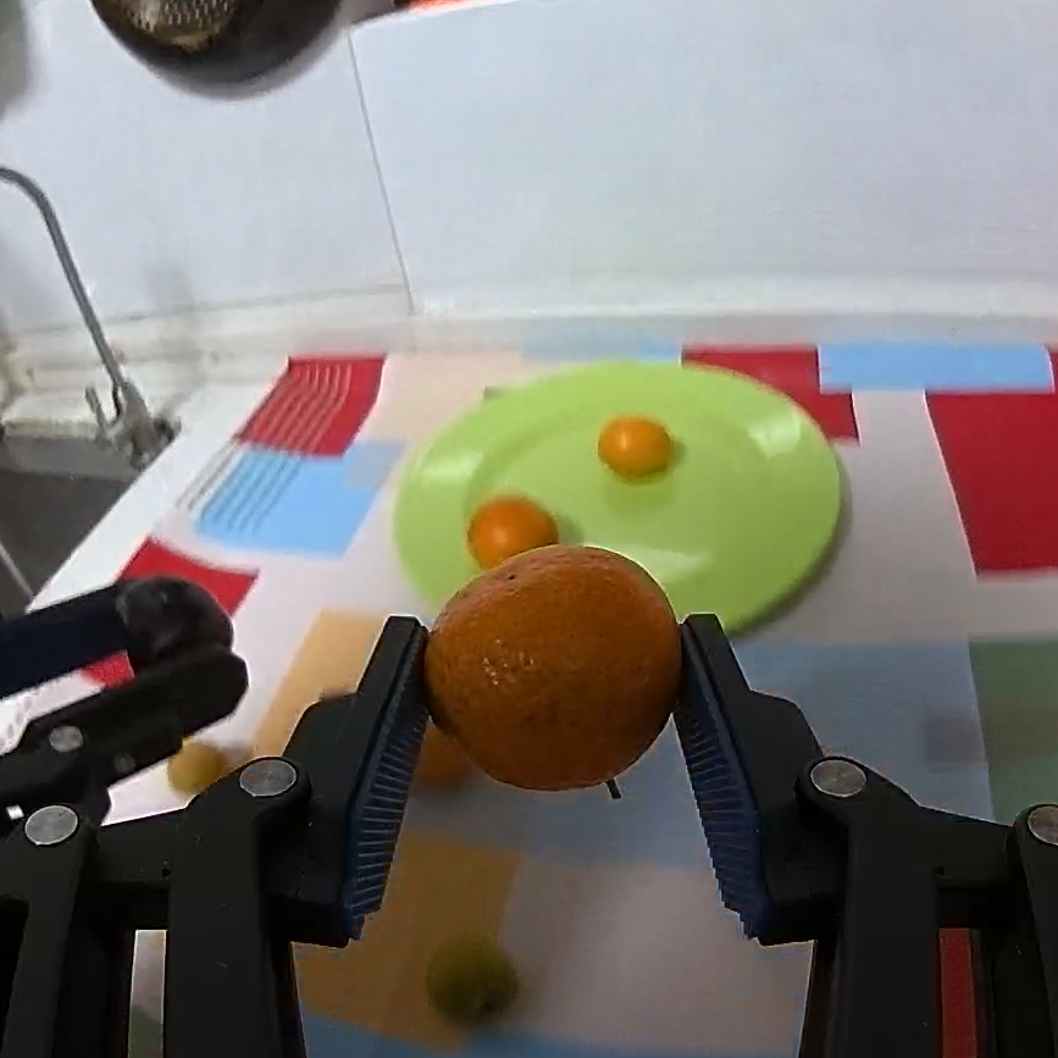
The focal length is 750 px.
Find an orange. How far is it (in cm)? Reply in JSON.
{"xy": [555, 659], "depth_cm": 9.7}
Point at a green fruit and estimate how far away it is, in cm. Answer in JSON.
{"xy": [467, 979], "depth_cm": 17.4}
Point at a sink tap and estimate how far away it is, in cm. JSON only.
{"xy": [136, 433], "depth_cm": 51.5}
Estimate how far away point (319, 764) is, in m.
0.080
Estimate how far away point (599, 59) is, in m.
0.389
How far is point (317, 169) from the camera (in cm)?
46.5
